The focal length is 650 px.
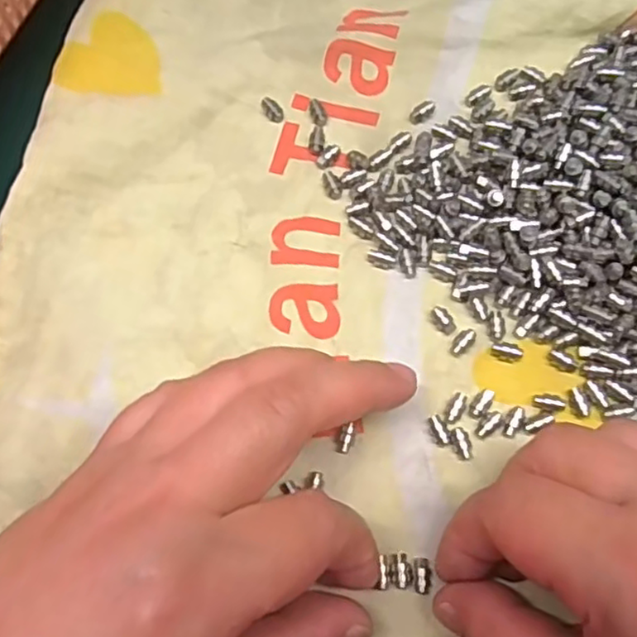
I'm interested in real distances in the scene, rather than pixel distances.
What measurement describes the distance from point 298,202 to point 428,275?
0.183ft

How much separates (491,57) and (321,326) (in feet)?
0.422

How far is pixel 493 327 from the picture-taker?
0.718 ft

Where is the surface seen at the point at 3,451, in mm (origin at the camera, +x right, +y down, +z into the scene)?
(-102, 43, 217)

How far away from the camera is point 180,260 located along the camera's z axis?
23.9 cm

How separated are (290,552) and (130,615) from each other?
37 mm

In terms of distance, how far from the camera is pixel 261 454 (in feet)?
0.520

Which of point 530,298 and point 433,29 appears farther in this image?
point 433,29

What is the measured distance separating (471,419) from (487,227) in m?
0.066

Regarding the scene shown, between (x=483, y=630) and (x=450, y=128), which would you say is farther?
(x=450, y=128)

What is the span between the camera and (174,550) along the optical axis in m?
0.145

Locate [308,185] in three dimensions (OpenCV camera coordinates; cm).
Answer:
(-0.3, -5.0, 24.4)

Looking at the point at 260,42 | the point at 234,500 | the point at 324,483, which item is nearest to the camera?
the point at 234,500

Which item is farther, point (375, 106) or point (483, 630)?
point (375, 106)

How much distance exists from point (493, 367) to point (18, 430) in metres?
0.159

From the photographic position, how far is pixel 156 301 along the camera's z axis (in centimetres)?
23.4

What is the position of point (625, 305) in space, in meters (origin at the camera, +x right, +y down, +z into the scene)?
(0.102, -0.004, 0.211)

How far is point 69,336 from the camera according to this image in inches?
9.14

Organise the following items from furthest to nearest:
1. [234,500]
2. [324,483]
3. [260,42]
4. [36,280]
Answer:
[260,42], [36,280], [324,483], [234,500]

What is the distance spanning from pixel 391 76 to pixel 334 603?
0.626ft

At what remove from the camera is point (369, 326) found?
0.226m

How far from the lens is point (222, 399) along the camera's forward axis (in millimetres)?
171

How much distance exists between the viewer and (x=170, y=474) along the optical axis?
157mm
